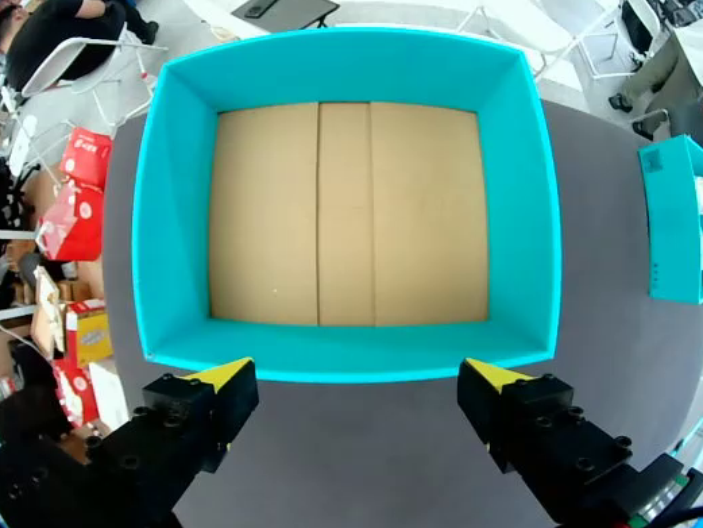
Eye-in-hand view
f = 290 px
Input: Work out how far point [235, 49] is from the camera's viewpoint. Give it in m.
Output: ~0.201m
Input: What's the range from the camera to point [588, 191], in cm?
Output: ~32.6cm
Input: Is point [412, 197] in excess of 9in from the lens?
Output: yes
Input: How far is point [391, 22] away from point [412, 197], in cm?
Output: ~148.8cm
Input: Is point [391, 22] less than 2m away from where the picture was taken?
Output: yes
